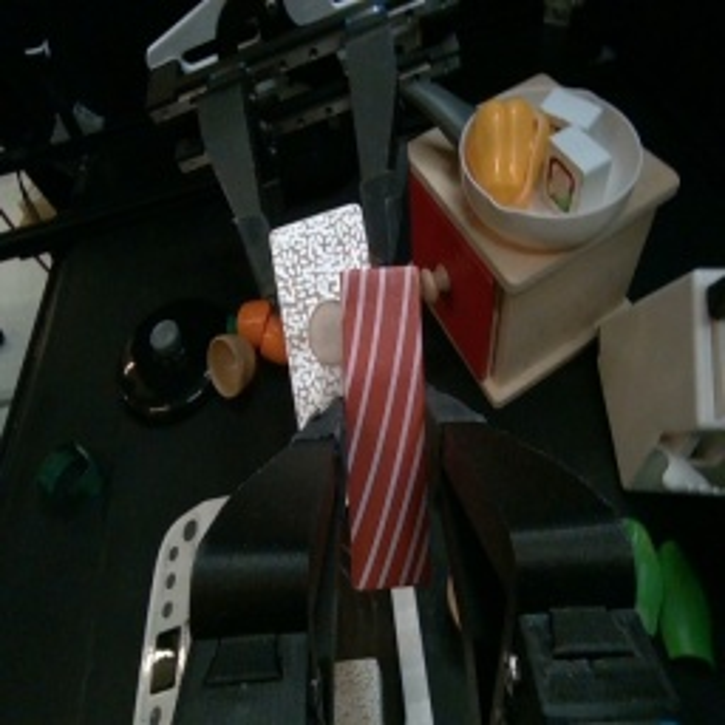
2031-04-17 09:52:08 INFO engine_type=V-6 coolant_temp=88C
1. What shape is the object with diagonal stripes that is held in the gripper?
It is a long, narrow rectangle.
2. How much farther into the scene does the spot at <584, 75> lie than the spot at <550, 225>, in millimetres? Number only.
324
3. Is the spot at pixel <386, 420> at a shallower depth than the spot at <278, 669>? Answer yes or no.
No.
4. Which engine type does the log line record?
The log line records the engine type as V-6.
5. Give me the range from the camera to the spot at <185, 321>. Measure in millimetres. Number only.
456
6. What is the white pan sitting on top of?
A wooden box with a red door
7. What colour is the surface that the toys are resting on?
Black
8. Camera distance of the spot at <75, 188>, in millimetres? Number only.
607
